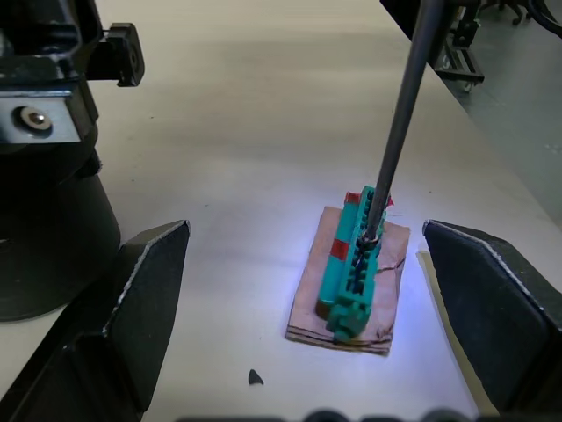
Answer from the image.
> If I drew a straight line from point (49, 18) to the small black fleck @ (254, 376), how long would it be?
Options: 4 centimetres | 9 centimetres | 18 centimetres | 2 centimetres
9 centimetres
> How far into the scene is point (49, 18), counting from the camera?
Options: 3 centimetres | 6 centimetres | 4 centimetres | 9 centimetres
6 centimetres
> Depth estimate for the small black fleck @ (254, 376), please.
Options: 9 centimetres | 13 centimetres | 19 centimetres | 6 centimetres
9 centimetres
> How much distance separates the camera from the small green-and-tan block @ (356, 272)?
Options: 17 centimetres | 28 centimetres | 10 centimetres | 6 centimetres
10 centimetres
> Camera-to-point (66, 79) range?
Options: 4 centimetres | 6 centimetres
6 centimetres
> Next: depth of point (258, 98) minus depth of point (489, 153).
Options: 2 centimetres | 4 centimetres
4 centimetres
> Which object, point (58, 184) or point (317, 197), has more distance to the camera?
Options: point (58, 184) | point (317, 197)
point (317, 197)
